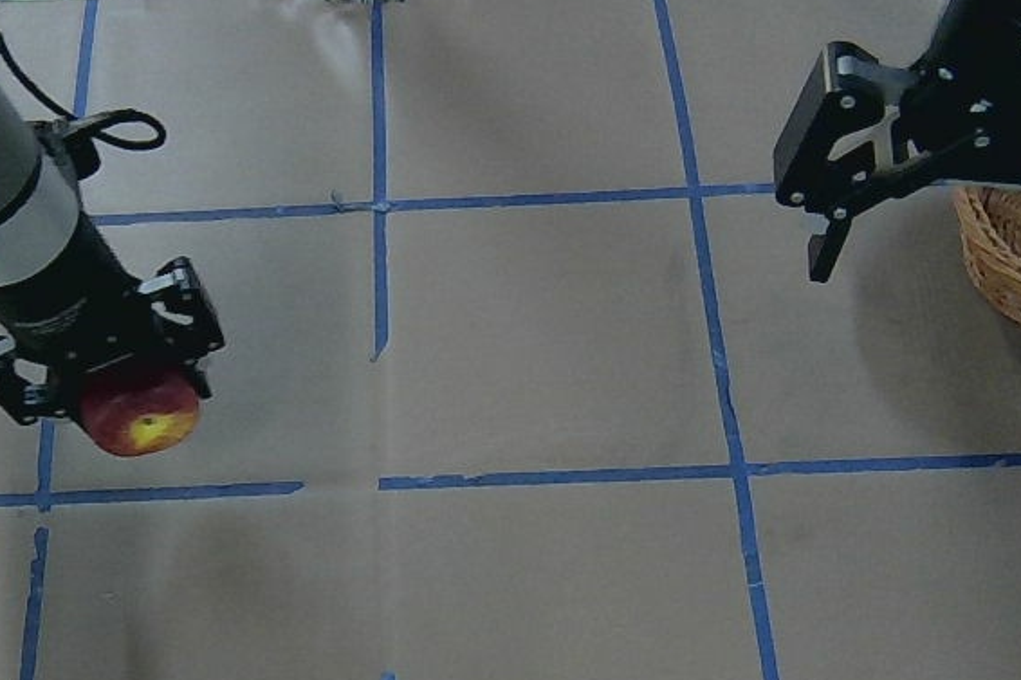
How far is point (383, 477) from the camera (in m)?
0.885
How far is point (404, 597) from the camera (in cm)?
84.6
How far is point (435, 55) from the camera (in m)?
1.042
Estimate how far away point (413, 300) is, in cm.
94.5
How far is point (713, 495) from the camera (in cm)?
86.6
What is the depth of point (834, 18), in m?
1.039
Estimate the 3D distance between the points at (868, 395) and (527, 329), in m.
0.245
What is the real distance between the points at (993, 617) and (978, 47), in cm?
51.2
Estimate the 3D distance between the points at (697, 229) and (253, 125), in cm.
36.4
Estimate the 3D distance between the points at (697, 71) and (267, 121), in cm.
35.1
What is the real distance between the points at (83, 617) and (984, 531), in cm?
60.9
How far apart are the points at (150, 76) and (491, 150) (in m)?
0.292
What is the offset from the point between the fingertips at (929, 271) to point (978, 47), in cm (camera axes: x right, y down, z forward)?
-3.7, -5.2, -11.8
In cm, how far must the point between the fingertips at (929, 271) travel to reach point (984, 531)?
37.5
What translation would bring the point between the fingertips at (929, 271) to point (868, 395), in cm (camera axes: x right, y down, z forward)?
12.0, 2.2, 36.0
